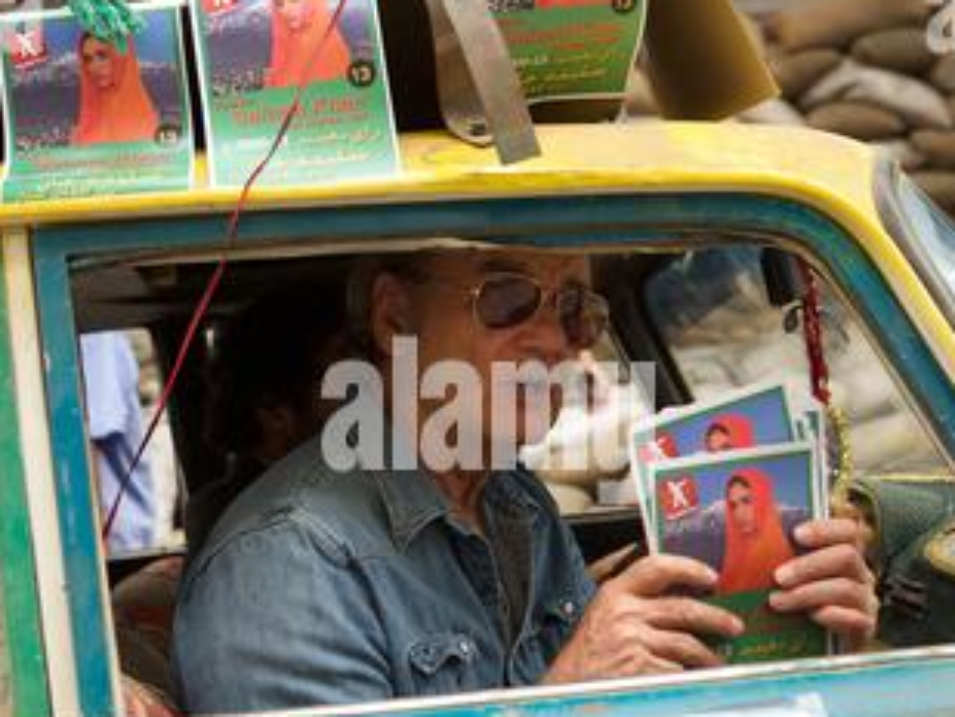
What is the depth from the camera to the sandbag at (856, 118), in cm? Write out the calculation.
Edge pixels: (810, 110), (906, 134)
Real span across the line of sight ~ 31.0 cm
Apparent span = sqrt((906 - 810)**2 + (134 - 110)**2) = 99 px
Focal length ~ 2170 px
Depth = focal length * real span / apparent span = 2170 * 31.0 / 99 = 679.5 cm
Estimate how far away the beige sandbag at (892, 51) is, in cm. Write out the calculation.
Edge pixels: (853, 42), (935, 61)
Real span across the line of sight ~ 26.4 cm
Apparent span = sqrt((935 - 853)**2 + (61 - 42)**2) = 84 px
Depth = focal length * real span / apparent span = 2170 * 26.4 / 84 = 682.0 cm
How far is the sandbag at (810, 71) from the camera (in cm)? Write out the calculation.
Edge pixels: (776, 78), (840, 57)
Real span across the line of sight ~ 21.4 cm
Apparent span = sqrt((840 - 776)**2 + (78 - 57)**2) = 67 px
Depth = focal length * real span / apparent span = 2170 * 21.4 / 67 = 693.1 cm
